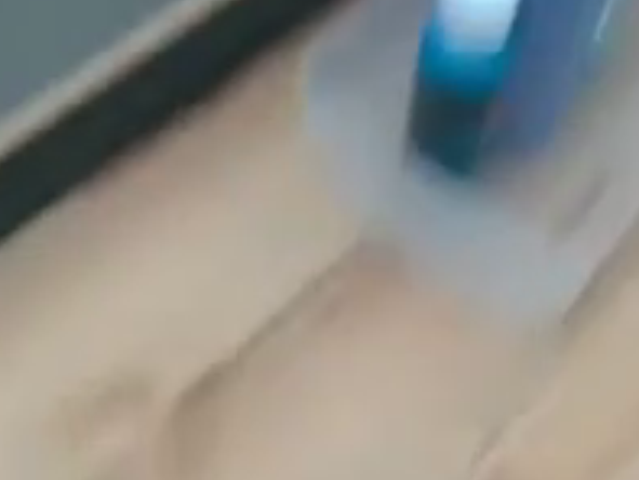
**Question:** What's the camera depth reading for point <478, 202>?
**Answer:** About 429 mm

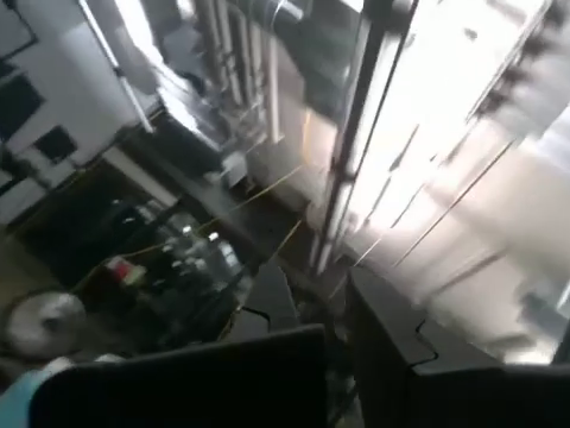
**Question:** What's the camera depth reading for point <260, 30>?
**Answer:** About 2870 mm

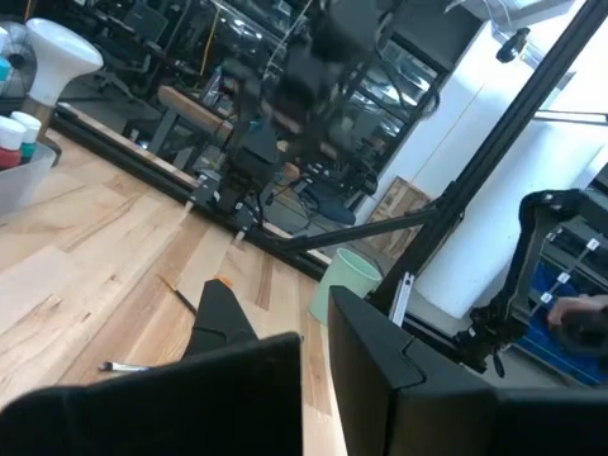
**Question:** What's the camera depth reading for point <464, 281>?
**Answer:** About 4183 mm

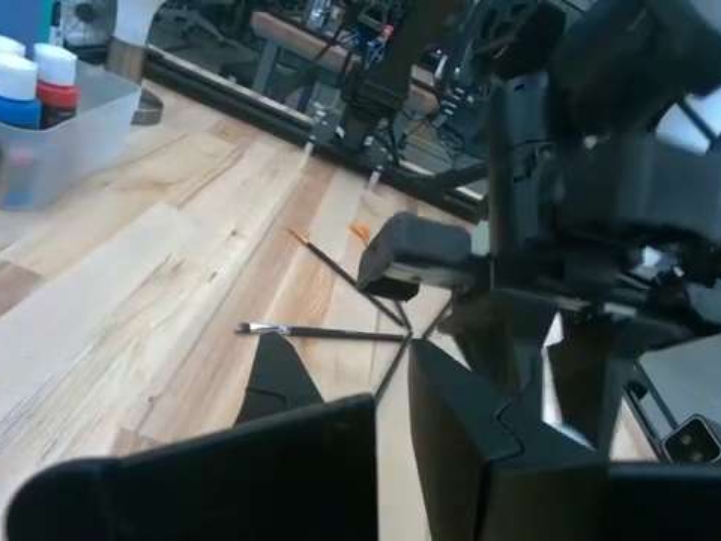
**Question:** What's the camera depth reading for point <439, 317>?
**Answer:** About 469 mm

